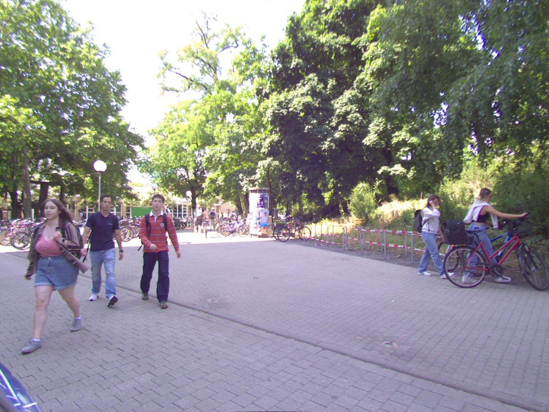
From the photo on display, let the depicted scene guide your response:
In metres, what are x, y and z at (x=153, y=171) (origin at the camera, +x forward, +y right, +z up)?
(42.12, -14.91, 4.08)

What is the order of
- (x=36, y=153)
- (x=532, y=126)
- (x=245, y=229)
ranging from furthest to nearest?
(x=36, y=153) → (x=245, y=229) → (x=532, y=126)

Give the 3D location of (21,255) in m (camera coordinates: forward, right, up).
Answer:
(11.96, -8.83, -1.70)

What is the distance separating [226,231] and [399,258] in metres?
10.6

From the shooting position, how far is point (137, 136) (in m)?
25.6

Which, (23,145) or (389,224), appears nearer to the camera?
(389,224)

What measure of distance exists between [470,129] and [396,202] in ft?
36.8

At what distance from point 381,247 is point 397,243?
0.54 meters

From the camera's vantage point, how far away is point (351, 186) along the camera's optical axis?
18458 mm

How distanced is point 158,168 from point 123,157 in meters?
24.1

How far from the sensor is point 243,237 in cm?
1866

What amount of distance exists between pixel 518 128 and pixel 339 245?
25.0 ft

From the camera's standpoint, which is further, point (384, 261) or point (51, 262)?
point (51, 262)

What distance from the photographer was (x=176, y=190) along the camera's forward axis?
50.3 m

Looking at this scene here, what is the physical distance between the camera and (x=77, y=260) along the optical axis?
34.6 ft

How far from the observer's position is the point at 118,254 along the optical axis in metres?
5.89

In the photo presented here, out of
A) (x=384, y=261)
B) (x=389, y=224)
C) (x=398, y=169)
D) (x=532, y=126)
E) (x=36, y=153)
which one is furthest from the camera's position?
(x=36, y=153)

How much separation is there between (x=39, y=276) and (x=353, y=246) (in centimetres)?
949

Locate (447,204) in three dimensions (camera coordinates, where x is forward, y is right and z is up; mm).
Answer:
(11165, 5655, 45)

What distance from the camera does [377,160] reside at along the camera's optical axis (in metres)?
19.5

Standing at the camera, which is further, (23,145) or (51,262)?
(23,145)

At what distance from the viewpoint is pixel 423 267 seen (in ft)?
26.8

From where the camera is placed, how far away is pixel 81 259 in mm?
10809
